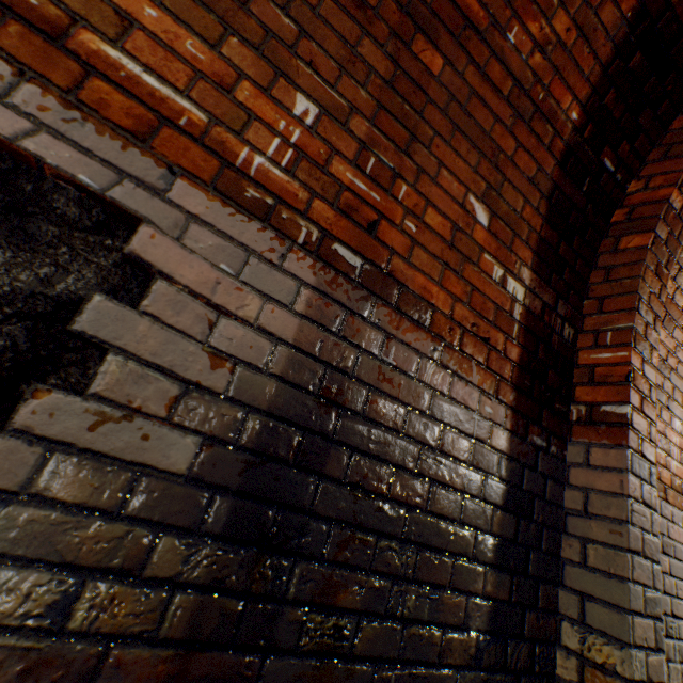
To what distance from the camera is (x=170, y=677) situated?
647mm

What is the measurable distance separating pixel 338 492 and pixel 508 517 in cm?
73

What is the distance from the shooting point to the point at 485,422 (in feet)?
4.11

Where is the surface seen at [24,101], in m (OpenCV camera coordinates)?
(-0.64, -0.48, 0.69)

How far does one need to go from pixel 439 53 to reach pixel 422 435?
142cm

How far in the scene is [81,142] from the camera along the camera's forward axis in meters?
0.73

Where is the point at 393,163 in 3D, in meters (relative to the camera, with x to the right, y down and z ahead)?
(0.18, -0.62, 1.20)

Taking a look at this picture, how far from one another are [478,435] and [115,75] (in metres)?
1.45

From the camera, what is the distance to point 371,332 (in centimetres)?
105

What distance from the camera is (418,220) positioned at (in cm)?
123

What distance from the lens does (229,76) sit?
93cm

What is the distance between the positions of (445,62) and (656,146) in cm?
135

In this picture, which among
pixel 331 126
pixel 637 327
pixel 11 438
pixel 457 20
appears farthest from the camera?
pixel 637 327

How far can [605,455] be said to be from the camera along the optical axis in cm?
138

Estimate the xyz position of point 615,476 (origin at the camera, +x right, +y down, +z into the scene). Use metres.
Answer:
(1.06, 0.52, 1.32)

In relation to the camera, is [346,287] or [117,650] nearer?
[117,650]

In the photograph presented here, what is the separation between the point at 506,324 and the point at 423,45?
3.65 feet

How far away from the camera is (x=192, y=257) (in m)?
0.78

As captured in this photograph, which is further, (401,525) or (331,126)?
(331,126)

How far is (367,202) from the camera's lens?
112 cm

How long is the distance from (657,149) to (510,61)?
102cm

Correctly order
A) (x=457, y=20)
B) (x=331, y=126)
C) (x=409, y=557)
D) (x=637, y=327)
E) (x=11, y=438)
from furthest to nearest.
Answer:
1. (x=637, y=327)
2. (x=457, y=20)
3. (x=331, y=126)
4. (x=409, y=557)
5. (x=11, y=438)

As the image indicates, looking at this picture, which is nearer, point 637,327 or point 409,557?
point 409,557
